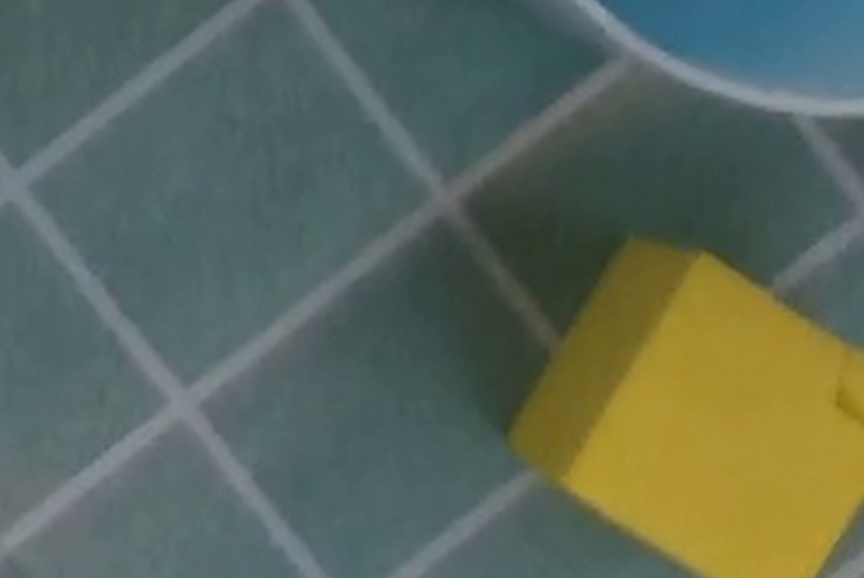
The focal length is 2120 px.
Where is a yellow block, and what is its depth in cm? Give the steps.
Location: (722, 425)
Edges: (571, 334), (855, 507)
Span in pixels = sqrt((855 - 571)^2 + (507 - 334)^2) = 333 px
True span ≈ 4.4 cm
Distance = focal length * true span / span in pixels = 2120 * 4.4 / 333 = 28.0 cm
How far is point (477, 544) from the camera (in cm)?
30.7
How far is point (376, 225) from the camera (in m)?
0.306
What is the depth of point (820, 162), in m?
0.309
